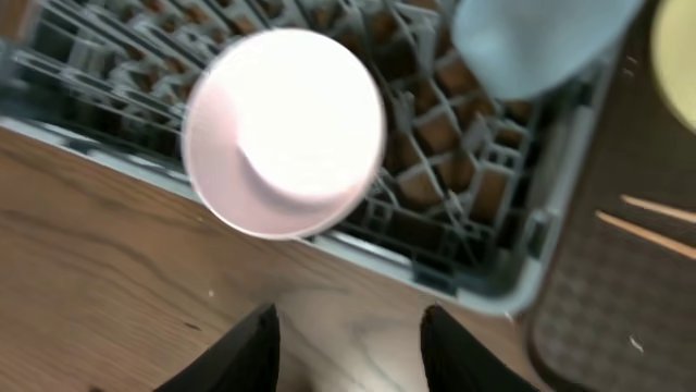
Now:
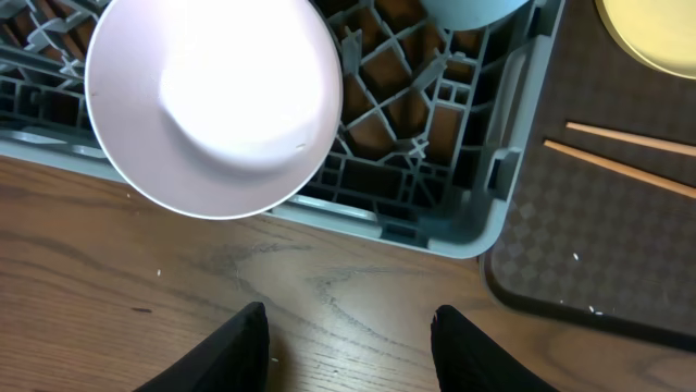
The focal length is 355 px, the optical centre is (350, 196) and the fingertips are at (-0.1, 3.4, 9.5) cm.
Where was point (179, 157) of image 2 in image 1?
[245, 185]
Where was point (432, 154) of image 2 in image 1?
[477, 213]
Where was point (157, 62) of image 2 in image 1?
[240, 113]
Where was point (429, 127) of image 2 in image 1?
[476, 188]
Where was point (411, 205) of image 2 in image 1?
[451, 260]
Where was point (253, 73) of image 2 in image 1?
[315, 123]
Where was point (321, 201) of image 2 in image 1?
[362, 242]
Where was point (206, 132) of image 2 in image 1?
[270, 170]
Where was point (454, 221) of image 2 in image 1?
[490, 279]
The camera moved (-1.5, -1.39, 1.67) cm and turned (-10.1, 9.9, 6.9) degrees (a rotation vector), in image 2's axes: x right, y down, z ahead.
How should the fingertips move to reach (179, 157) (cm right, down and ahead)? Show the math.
Same point in image 1: (245, 185)
Lens distortion: small
Without the rotation = (245, 185) rotated by (10.1, -9.9, -6.9) degrees = (167, 136)
Shift in y = 136 - 157 = -21 px
Pixels from centre = 136 - 196 = -60 px
Depth = (focal length * move down - pixels from centre * move ahead) / shift = (355 * (-1.39) - (-60) * 1.67) / (-21) = (-493.45 - (-100.2)) / (-21) = -393.25 / (-21) = 18.7 cm
Right of the camera = (x - centre x) * depth / focal length = (179 - 350) * 18.7 / 355 = -9.0 cm
Down from the camera = (y - centre y) * depth / focal length = (157 - 196) * 18.7 / 355 = -2.1 cm
Offset = (right, down, depth) - fingertips = (-9.0, -2.1, 18.7) - (-0.1, 3.4, 9.5) = (-8.9, -5.5, 9.2) cm
Would closing now pinch that exact spot? no
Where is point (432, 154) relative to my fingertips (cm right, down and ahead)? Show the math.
Same point in image 1: (477, 213)
Lens distortion: small
Without the rotation = (477, 213) rotated by (10.1, -9.9, -6.9) degrees = (410, 139)
Shift in x = 410 - 432 = -22 px
Pixels from centre = 410 - 350 = 60 px
Depth = (focal length * move right - pixels from centre * move ahead) / shift = (355 * (-1.5) - 60 * 1.67) / (-22) = (-532.5 - 100.2) / (-22) = -632.7 / (-22) = 28.8 cm
Right of the camera = (x - centre x) * depth / focal length = (432 - 350) * 28.8 / 355 = 6.7 cm
Down from the camera = (y - centre y) * depth / focal length = (154 - 196) * 28.8 / 355 = -3.4 cm
Offset = (right, down, depth) - fingertips = (6.7, -3.4, 28.8) - (-0.1, 3.4, 9.5) = (6.8, -6.8, 19.3) cm
Would closing now pinch that exact spot? no
